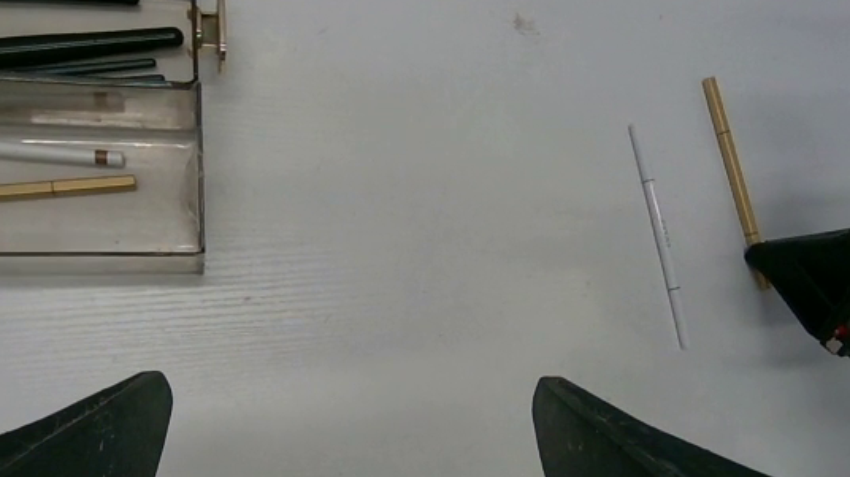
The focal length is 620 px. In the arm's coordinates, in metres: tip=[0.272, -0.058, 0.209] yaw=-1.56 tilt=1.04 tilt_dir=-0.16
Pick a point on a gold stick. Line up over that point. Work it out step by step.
Gold stick: at (731, 171)
Where the gripper would land: (264, 393)
Gap right in the picture ≈ 0.314 m
Gap up in the picture ≈ 0.153 m
Picture right, in the arm's axes = (cos(yaw), sin(yaw)) = (cos(-1.56), sin(-1.56)) = (0.011, -1.000)
Picture up, in the arm's axes = (-sin(yaw), cos(yaw)) = (1.000, 0.011)
Move = gap right × picture right + gap up × picture up = 0.314 × (0.011, -1.000) + 0.153 × (1.000, 0.011) = (0.156, -0.312) m
Goal = tip + move = (0.272, -0.058) + (0.156, -0.312) = (0.428, -0.370) m
Distance to move = √(0.156² + (-0.312)²) = 0.349 m
Lined up already (within 0.02 m)? 0.349 ≥ 0.02, so no
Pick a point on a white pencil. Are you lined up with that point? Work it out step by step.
White pencil: at (657, 235)
Where the gripper would land: (264, 393)
Gap right in the picture ≈ 0.252 m
Gap up in the picture ≈ 0.104 m
Picture right, in the arm's axes = (cos(yaw), sin(yaw)) = (cos(-1.56), sin(-1.56)) = (0.011, -1.000)
Picture up, in the arm's axes = (-sin(yaw), cos(yaw)) = (1.000, 0.011)
Move = gap right × picture right + gap up × picture up = 0.252 × (0.011, -1.000) + 0.104 × (1.000, 0.011) = (0.107, -0.251) m
Goal = tip + move = (0.272, -0.058) + (0.107, -0.251) = (0.379, -0.309) m
Distance to move = √(0.107² + (-0.251)²) = 0.273 m
Lined up (within 0.02 m)? 0.273 ≥ 0.02, so no
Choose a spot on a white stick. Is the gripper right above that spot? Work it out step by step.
White stick: at (0, 148)
Where the gripper would land: (264, 393)
Gap right in the picture ≈ -0.137 m
Gap up in the picture ≈ 0.121 m
Picture right, in the arm's axes = (cos(yaw), sin(yaw)) = (cos(-1.56), sin(-1.56)) = (0.011, -1.000)
Picture up, in the arm's axes = (-sin(yaw), cos(yaw)) = (1.000, 0.011)
Move = gap right × picture right + gap up × picture up = -0.137 × (0.011, -1.000) + 0.121 × (1.000, 0.011) = (0.119, 0.138) m
Goal = tip + move = (0.272, -0.058) + (0.119, 0.138) = (0.391, 0.080) m
Distance to move = √(0.119² + 0.138²) = 0.182 m
Lined up (within 0.02 m)? 0.182 ≥ 0.02, so no
